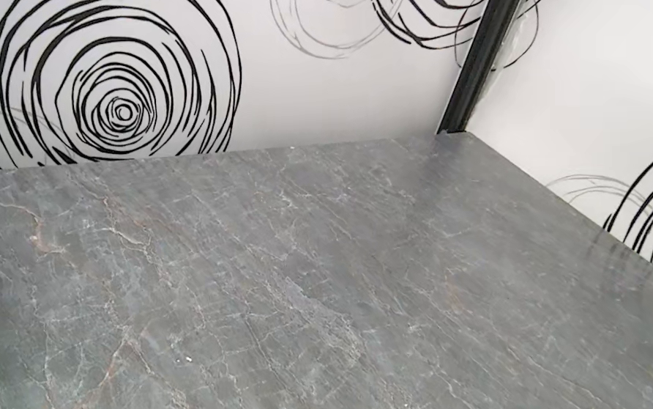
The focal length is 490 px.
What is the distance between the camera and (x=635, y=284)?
0.578 m

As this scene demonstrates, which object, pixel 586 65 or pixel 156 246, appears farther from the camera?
pixel 586 65

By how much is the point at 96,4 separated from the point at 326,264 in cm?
34.4

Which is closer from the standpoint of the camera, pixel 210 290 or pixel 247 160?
pixel 210 290

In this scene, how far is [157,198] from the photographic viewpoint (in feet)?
1.581

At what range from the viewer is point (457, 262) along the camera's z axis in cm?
52.7

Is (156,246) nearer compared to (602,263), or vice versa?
(156,246)

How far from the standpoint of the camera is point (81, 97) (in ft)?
1.756

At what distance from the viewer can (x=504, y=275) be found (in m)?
0.529

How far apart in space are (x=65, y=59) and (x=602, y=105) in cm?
67.1

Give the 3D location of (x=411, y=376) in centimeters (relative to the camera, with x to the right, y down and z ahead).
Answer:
(6.3, 12.7, 38.5)

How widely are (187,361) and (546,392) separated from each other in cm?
28.8

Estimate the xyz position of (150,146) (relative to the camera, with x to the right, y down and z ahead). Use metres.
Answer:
(-0.227, -0.067, 0.607)

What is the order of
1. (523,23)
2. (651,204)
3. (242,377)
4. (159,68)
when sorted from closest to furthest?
(242,377) → (159,68) → (651,204) → (523,23)

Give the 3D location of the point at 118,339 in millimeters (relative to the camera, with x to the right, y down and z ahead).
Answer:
(-154, 93, 335)

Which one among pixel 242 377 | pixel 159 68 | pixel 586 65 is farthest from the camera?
pixel 586 65

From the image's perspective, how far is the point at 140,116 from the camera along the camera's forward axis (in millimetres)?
583

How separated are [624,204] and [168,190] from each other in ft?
1.900

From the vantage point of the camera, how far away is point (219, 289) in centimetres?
40.3

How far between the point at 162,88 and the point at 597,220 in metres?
0.594

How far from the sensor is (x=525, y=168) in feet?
2.640

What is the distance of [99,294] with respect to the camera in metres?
0.364
